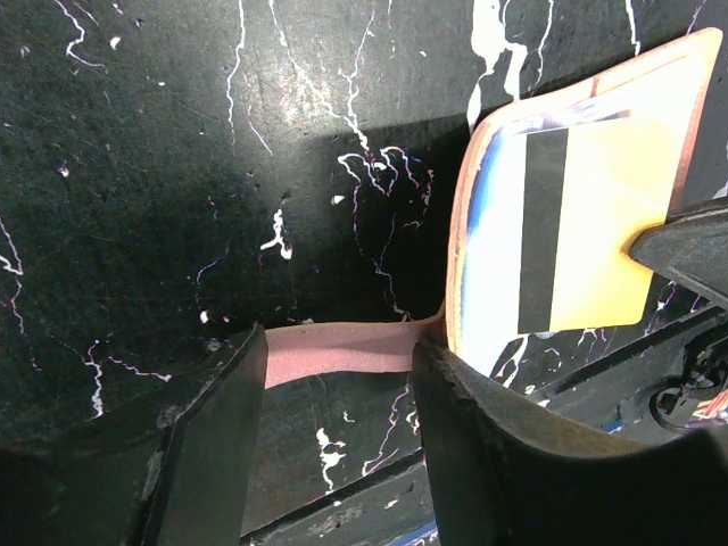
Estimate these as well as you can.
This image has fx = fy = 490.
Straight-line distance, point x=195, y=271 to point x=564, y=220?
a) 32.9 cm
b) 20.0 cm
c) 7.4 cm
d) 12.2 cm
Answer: d)
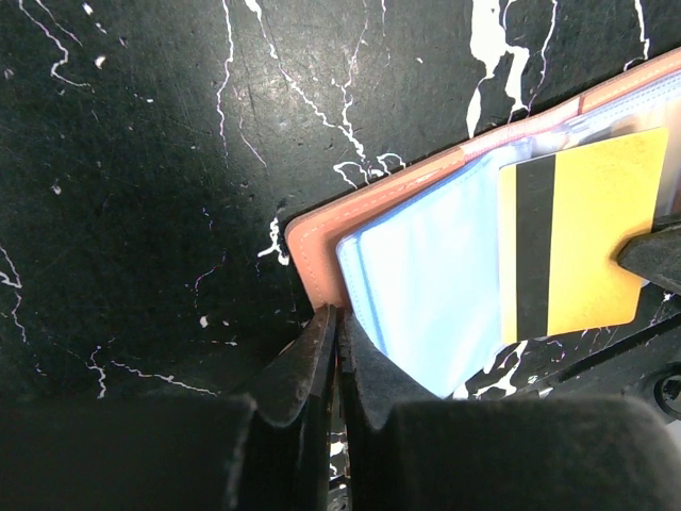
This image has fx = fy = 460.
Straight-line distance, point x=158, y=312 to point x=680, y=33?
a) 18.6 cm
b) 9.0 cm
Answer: a)
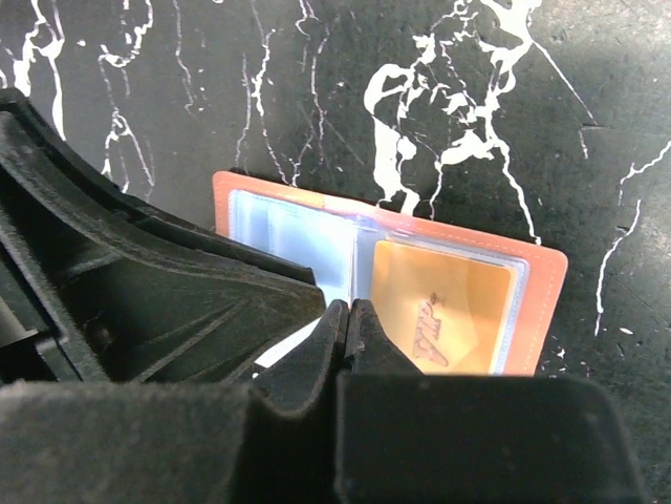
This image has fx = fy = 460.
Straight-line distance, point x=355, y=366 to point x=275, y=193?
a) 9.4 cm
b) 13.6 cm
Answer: b)
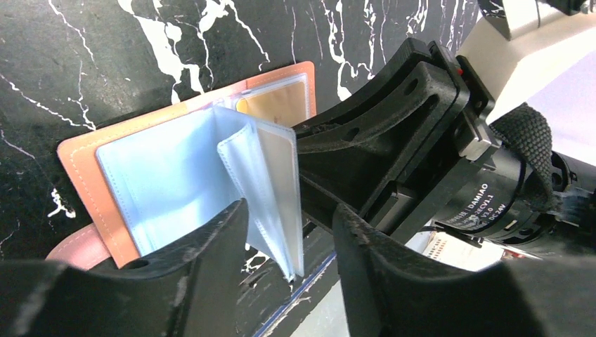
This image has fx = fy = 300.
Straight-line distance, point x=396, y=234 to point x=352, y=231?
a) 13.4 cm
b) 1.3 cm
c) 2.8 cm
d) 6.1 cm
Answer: d)
